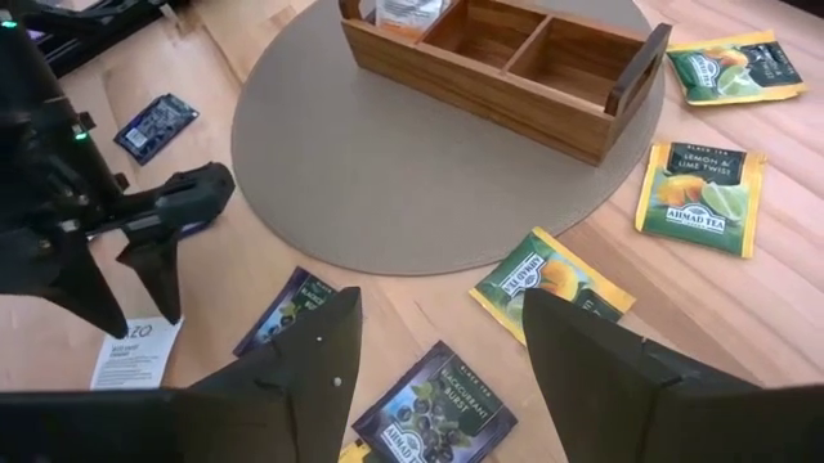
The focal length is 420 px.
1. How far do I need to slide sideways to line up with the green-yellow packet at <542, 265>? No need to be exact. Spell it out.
right: seventy-six millimetres
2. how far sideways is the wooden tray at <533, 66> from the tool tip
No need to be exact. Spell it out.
right: eighty-six millimetres
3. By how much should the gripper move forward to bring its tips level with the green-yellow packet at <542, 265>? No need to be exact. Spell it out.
one hundred fifty-one millimetres
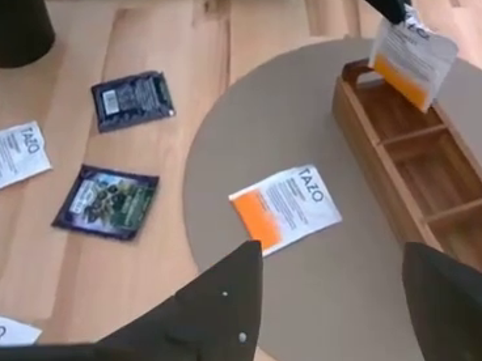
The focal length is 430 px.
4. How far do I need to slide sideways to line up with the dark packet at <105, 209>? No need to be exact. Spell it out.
left: one hundred eighty-one millimetres
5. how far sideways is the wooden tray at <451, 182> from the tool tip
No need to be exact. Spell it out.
right: one hundred thirty millimetres
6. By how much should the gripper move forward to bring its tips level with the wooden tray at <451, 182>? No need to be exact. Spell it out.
two hundred seventy-four millimetres
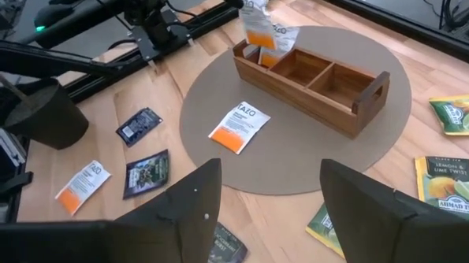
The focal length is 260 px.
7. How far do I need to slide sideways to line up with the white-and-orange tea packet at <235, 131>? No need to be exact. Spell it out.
left: thirty-five millimetres
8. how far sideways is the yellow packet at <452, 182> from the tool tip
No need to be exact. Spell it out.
right: two hundred ten millimetres
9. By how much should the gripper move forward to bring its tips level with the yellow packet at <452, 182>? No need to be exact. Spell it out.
one hundred forty-three millimetres
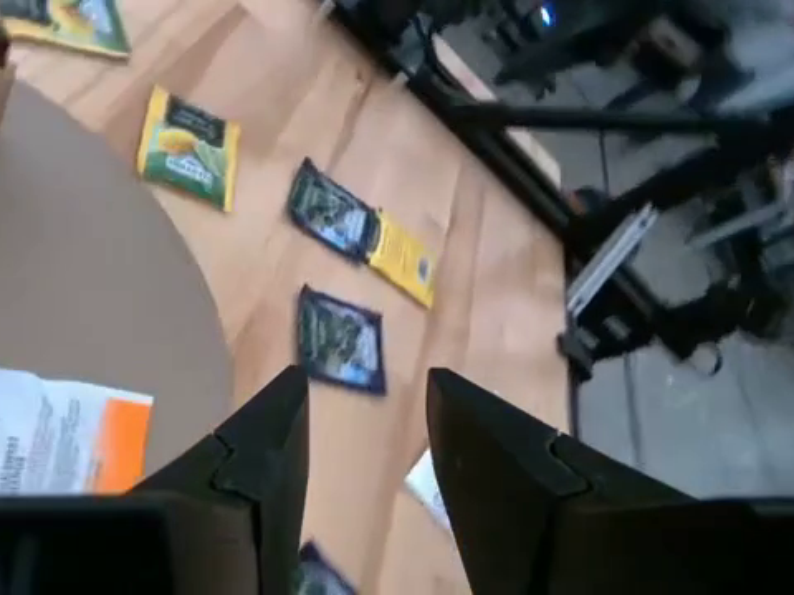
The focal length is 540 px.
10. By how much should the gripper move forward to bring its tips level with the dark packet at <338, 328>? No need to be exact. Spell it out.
two hundred forty-six millimetres
